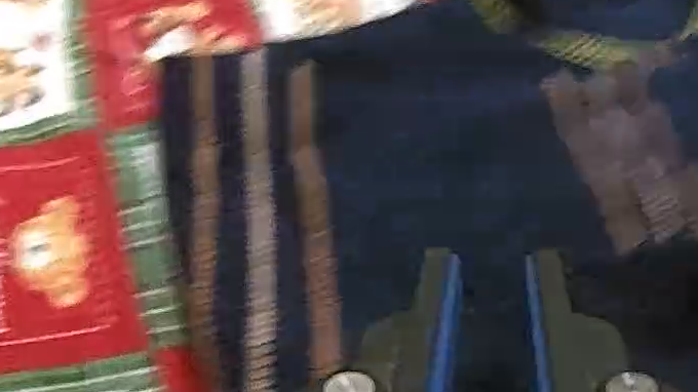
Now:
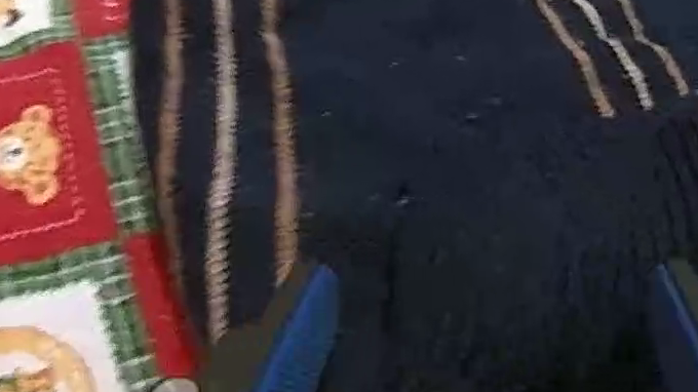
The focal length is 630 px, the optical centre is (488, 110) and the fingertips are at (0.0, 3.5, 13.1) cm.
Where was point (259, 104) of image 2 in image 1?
[293, 231]
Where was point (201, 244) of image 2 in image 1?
[239, 380]
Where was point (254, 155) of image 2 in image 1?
[290, 288]
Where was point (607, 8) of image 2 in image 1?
[627, 132]
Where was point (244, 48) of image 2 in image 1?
[280, 167]
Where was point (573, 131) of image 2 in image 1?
[591, 272]
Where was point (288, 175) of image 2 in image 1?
[324, 312]
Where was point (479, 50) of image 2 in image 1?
[505, 175]
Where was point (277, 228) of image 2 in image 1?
[313, 370]
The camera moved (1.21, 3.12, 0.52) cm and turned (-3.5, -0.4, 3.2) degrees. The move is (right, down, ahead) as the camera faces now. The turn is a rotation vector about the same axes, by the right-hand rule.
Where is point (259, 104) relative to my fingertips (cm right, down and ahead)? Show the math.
Match in image 1: (293, 231)
Lens distortion: too large to triangulate
Depth ~ 18.1 cm
Right of the camera ~ -6.9 cm
Down from the camera ~ -0.2 cm
From the fingertips = (right, down, depth) - fingertips = (-6.9, -0.2, 18.1) - (0.0, 3.5, 13.1) = (-6.9, -3.7, 5.0) cm
If I closed now, would that point be between the fingertips? no
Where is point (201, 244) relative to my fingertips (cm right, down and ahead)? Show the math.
Match in image 1: (239, 380)
Lens distortion: too large to triangulate
Depth ~ 14.4 cm
Right of the camera ~ -7.2 cm
Down from the camera ~ 3.4 cm
From the fingertips = (right, down, depth) - fingertips = (-7.2, 3.4, 14.4) - (0.0, 3.5, 13.1) = (-7.2, -0.1, 1.3) cm
If I closed now, would that point be between the fingertips? no
